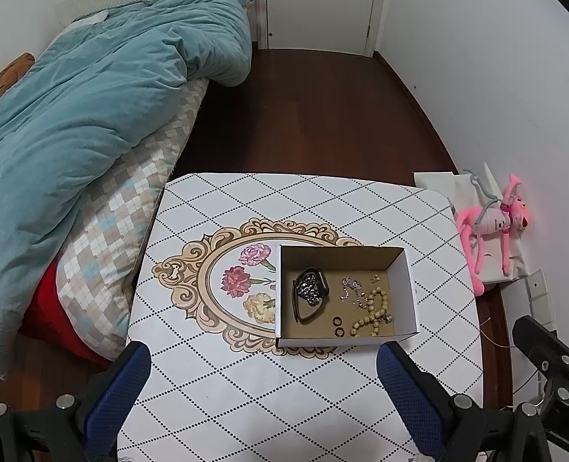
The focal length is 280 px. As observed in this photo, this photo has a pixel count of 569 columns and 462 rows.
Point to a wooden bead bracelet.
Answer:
(372, 312)

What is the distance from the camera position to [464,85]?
0.913 metres

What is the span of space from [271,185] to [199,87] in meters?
0.513

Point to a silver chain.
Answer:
(350, 292)

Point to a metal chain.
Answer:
[310, 293]

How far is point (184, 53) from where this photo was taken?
0.574 meters

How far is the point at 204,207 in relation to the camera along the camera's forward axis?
0.460 metres

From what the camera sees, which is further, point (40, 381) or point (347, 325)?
point (40, 381)

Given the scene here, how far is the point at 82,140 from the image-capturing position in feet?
1.140

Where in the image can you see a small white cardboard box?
(408, 290)

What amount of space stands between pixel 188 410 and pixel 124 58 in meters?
0.697

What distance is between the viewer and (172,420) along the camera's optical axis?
0.278 m

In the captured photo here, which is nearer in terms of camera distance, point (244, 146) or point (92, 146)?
point (92, 146)

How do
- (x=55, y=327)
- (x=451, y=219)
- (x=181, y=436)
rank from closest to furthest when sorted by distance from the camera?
(x=181, y=436) < (x=55, y=327) < (x=451, y=219)

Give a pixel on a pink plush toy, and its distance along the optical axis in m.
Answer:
(491, 228), 0.720 m

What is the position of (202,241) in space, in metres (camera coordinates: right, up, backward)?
(-0.132, -0.016, -0.426)

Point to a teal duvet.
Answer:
(58, 129)

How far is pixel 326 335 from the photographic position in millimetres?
354

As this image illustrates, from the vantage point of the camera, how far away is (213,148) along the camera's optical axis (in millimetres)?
1195

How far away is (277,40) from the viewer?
1826 mm

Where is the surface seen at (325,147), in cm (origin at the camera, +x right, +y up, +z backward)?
(19.2, 38.9, -122.6)

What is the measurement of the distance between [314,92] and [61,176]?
4.898 feet

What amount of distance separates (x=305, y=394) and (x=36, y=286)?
448 millimetres
